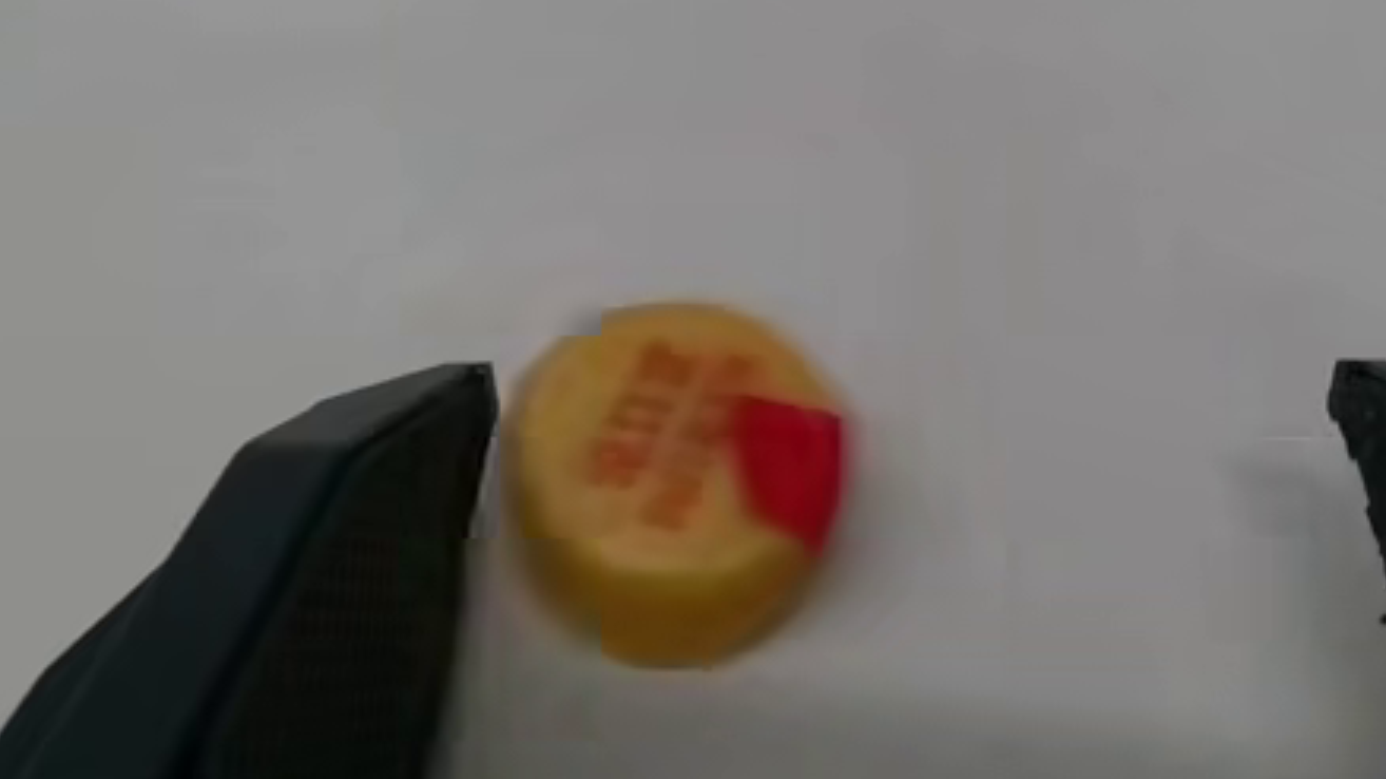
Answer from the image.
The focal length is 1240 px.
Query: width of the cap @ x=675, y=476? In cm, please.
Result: Close to 2.7 centimetres.
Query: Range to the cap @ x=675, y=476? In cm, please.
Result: Somewhere near 9.3 centimetres.
